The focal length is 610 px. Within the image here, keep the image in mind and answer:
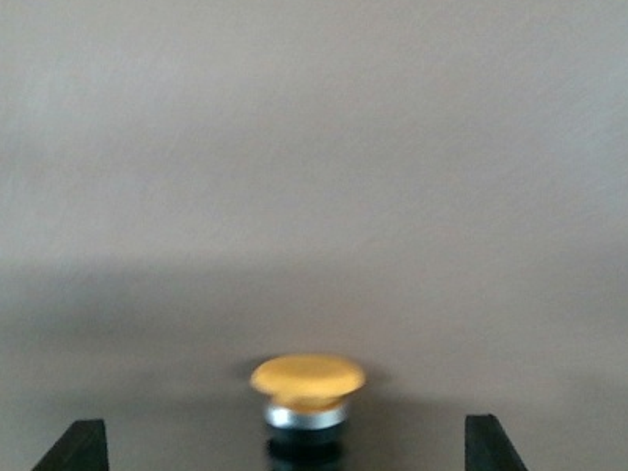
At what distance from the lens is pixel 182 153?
0.823 feet

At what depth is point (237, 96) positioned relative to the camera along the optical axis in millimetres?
245

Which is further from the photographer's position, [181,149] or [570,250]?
[181,149]

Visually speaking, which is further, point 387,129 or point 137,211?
point 137,211

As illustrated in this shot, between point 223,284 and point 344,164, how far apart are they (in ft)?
0.228

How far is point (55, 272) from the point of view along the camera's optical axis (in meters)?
0.266

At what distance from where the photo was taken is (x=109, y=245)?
0.260 m

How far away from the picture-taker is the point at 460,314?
0.230 m

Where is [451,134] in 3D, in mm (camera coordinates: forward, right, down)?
(228, 52, -38)

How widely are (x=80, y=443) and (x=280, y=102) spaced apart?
14.8cm

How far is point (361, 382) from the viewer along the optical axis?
0.239 m

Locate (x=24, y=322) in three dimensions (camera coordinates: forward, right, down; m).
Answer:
(0.270, -0.127, 0.038)

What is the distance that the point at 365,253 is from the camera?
23.7cm

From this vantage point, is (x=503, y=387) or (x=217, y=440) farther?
(x=217, y=440)

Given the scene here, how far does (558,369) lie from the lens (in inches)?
8.81

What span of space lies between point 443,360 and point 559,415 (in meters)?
0.046

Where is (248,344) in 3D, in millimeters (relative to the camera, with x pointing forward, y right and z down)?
(249, -26, 44)

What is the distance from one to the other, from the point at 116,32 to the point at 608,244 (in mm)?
214

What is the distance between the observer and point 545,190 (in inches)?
8.72

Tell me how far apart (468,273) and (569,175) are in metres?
0.052

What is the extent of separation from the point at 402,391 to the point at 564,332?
64 millimetres
